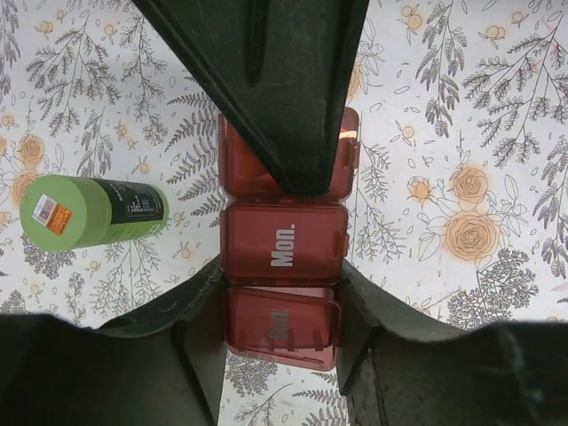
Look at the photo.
Query: Please tell me the depth of the bright green cylindrical bottle at (90,210) as seen from the camera.
A) 218 millimeters B) 445 millimeters
Result: A) 218 millimeters
Query: What is the depth separation between point (461,184) and point (99,91), the farther of the two?
A) 33 millimeters B) 48 millimeters
Result: B) 48 millimeters
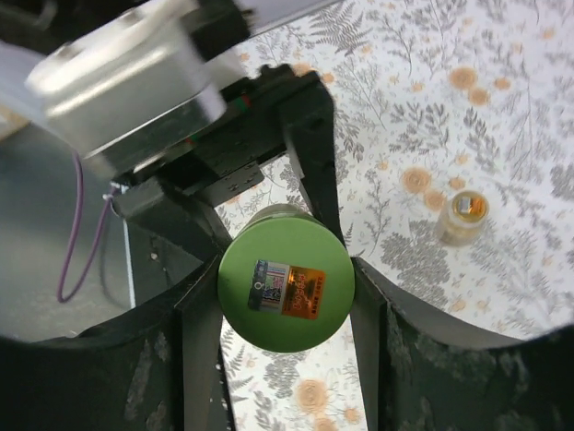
Query: Please tell me the depth of the small pale-and-orange bottle at (460,216) as seen from the camera.
A) 230 millimeters B) 393 millimeters
Result: B) 393 millimeters
Query: What is the depth separation between point (201,288) and point (452,214), the farther of the two?
A) 69 millimeters B) 142 millimeters C) 290 millimeters D) 34 millimeters
Result: C) 290 millimeters
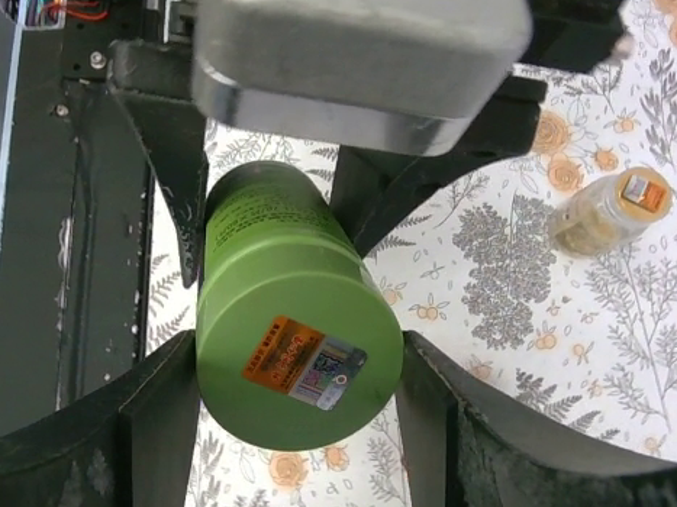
Query: Please tell me the depth of the small pale-and-orange bottle at (611,207) as seen from the camera.
A) 1782 millimeters B) 399 millimeters C) 843 millimeters D) 189 millimeters
Result: B) 399 millimeters
Query: What is the depth separation between point (426,487) and point (258,461), the farther of the two?
A) 320 millimeters B) 1111 millimeters C) 596 millimeters
Result: A) 320 millimeters
